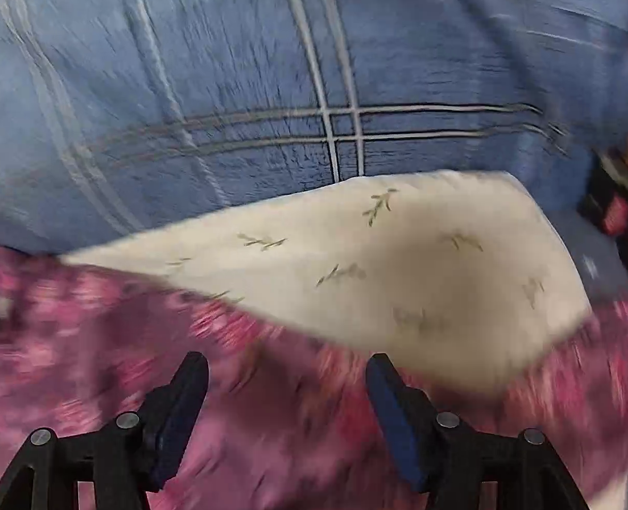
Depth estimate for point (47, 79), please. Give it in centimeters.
10.6
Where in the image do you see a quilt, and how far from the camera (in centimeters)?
(227, 50), 12.3cm
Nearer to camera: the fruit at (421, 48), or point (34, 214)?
fruit not visible
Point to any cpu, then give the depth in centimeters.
no cpu in this image
